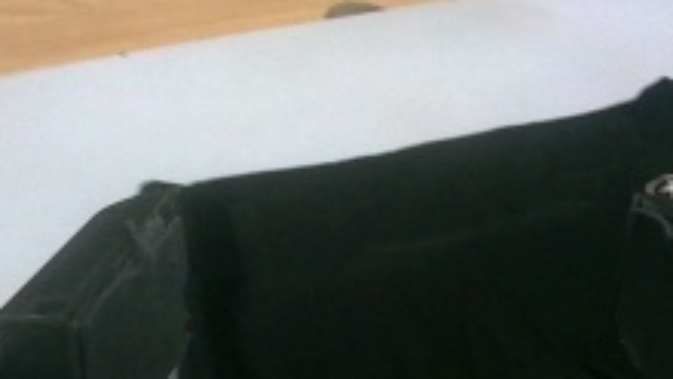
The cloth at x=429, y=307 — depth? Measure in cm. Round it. About 24cm
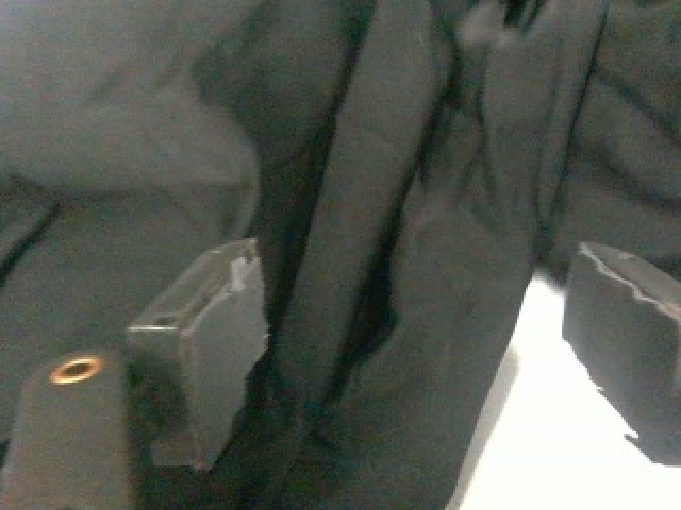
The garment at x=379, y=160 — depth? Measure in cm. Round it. About 10cm
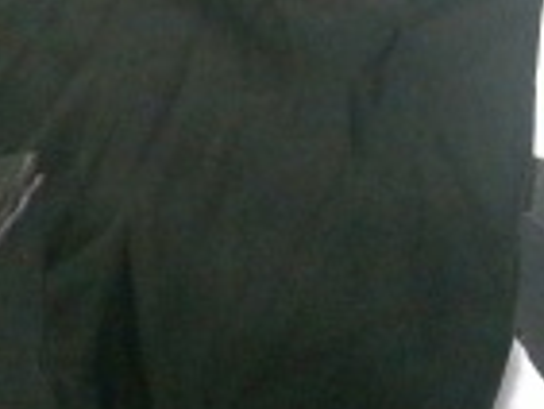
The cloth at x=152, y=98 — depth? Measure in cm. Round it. About 19cm
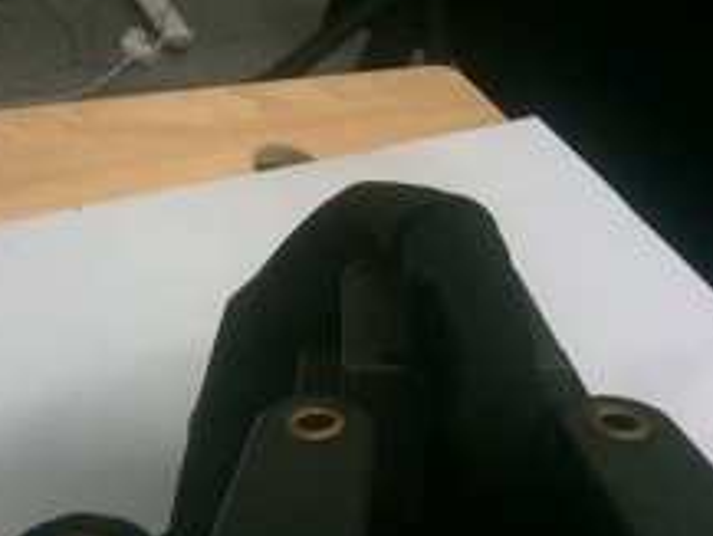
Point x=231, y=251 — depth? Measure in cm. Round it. About 37cm
